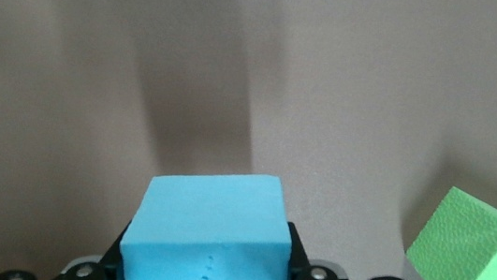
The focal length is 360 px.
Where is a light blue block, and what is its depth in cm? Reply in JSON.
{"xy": [206, 243], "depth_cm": 11.9}
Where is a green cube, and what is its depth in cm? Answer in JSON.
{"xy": [470, 252], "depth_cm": 21.1}
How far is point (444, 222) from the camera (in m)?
0.242
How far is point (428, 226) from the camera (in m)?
0.254
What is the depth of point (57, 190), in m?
0.264
